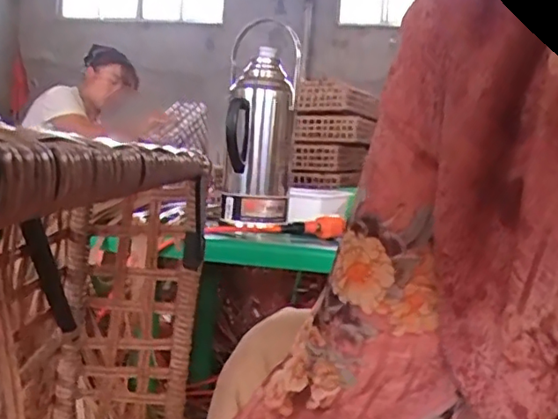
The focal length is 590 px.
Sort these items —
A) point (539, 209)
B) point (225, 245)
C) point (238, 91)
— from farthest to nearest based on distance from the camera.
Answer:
1. point (238, 91)
2. point (225, 245)
3. point (539, 209)

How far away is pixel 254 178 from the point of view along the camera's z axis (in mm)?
1312

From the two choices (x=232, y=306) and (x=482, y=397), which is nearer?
(x=482, y=397)

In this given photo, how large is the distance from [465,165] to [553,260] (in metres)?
0.05

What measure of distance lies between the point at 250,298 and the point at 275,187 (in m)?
0.53

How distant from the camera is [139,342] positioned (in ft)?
2.10

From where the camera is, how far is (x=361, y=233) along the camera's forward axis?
0.28 meters

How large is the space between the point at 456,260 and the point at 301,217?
112.2 cm

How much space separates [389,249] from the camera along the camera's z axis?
274 mm

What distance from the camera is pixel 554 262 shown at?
0.21m

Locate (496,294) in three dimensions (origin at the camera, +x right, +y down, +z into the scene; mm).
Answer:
(90, 35, 243)

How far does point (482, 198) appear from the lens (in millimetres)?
231

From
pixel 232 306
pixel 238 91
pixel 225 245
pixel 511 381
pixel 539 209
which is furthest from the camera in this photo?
pixel 232 306

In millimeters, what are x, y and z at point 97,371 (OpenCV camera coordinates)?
(-201, 179, 651)

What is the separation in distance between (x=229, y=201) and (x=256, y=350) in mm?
853

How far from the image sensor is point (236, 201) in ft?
4.24

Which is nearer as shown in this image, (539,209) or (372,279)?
(539,209)

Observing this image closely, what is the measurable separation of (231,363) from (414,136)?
0.25m

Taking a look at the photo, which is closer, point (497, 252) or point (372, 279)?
point (497, 252)

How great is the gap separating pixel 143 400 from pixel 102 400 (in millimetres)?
43

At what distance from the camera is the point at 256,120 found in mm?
1305

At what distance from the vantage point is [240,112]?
50.51 inches

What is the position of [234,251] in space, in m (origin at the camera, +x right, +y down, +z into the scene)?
(-0.081, 0.076, 1.076)
